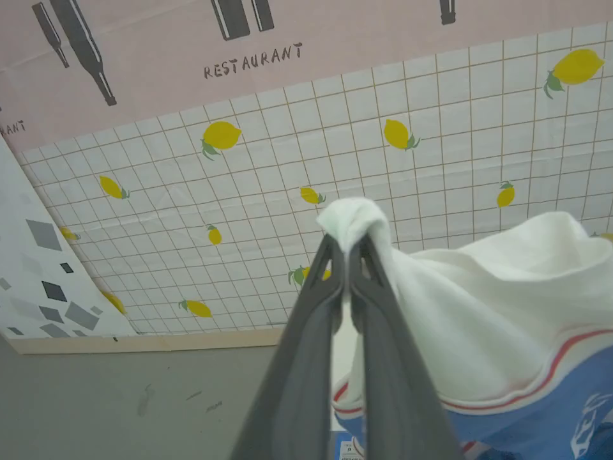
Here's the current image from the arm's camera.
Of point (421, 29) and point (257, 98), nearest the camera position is point (421, 29).
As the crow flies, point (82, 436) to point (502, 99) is 118cm.
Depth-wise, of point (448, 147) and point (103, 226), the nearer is point (448, 147).
